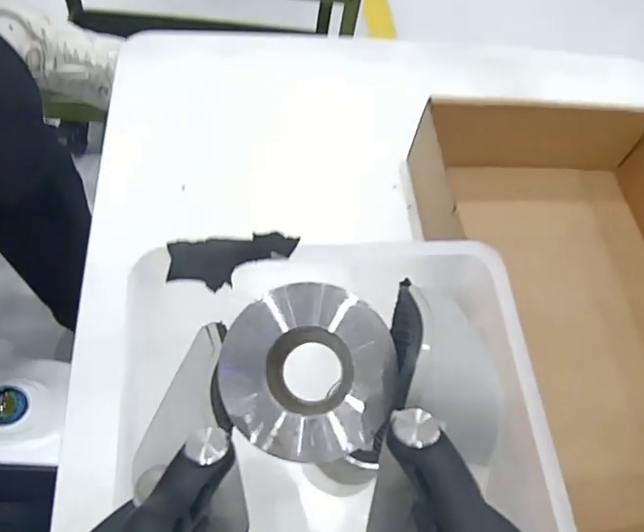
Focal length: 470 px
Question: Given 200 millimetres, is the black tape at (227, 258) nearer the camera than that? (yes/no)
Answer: no

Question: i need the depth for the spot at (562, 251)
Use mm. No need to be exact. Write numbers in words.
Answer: three hundred eighty-two millimetres

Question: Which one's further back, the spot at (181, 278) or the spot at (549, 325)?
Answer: the spot at (549, 325)

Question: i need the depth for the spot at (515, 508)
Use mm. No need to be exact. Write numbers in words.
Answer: two hundred fifteen millimetres

